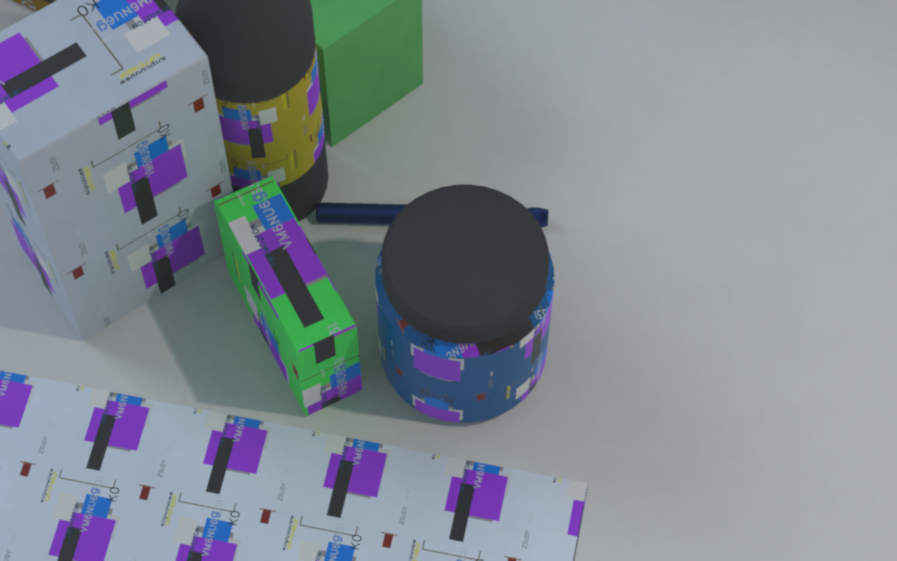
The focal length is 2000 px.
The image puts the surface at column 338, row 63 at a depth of 942 millimetres.
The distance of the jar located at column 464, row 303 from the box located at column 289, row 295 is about 83 millimetres.
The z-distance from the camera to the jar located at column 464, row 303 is 852 millimetres.
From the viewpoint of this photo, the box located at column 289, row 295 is 883 millimetres away.
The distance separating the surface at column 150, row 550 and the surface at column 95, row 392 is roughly 84 millimetres.
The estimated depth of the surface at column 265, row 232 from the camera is 898 millimetres.
